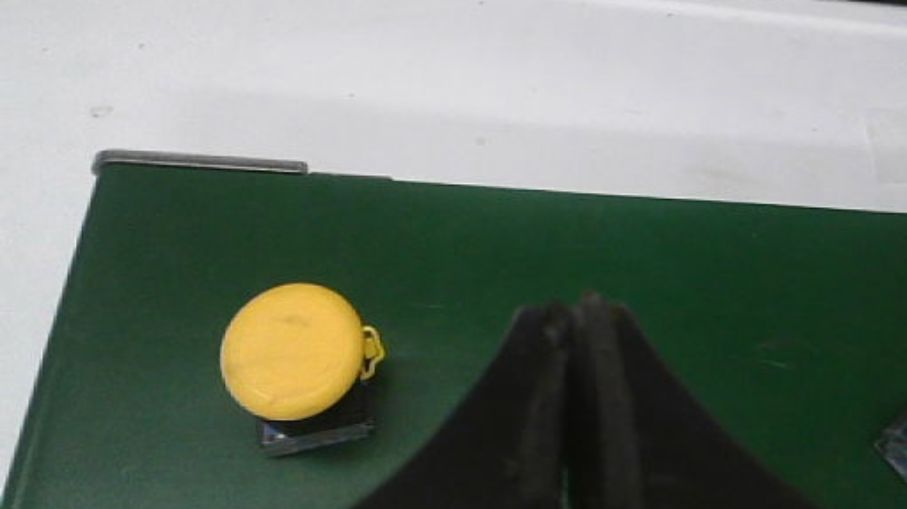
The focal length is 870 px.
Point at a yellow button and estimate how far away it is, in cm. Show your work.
Position in the image: (297, 344)
Edges: (253, 298), (334, 401)
Size in the image = √((334 - 253)² + (401 - 298)²) = 131 px
Actual size ≈ 4.1 cm
Distance from the camera = focal length · actual size / size in the image = 870 · 4.1 / 131 = 27.2 cm
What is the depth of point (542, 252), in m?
0.339
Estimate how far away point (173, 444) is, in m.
0.287
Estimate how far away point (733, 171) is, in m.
0.450
